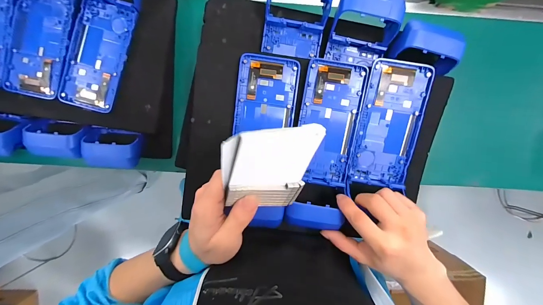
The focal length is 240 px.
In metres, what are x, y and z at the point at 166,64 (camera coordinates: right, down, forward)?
(-0.171, -0.144, 0.399)

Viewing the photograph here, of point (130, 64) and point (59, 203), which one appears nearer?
point (130, 64)

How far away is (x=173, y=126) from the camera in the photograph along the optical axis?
43.5cm

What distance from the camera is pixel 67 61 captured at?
14.74 inches

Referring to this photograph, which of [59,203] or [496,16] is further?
[59,203]

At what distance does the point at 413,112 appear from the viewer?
0.334m

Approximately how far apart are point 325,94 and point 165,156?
28.6 cm

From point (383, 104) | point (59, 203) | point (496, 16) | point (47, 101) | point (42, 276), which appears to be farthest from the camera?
point (42, 276)

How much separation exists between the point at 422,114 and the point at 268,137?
24.3cm

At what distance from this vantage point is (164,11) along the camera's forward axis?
0.386 metres

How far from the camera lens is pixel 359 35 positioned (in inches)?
14.06

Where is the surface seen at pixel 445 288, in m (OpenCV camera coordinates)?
(0.225, 0.176, 0.317)

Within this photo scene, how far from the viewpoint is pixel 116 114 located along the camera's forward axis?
1.254 ft

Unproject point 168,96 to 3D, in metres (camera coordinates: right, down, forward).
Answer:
(-0.174, -0.095, 0.416)

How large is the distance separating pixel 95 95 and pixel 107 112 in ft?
0.116

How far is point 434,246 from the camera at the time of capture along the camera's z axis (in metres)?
1.134

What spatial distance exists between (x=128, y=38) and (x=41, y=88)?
154mm

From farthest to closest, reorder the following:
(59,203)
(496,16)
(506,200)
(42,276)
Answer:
(506,200)
(42,276)
(59,203)
(496,16)

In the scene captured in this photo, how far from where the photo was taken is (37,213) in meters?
0.685

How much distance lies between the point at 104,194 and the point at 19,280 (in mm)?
679

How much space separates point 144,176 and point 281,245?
3.233 ft

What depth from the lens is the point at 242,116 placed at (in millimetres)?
336
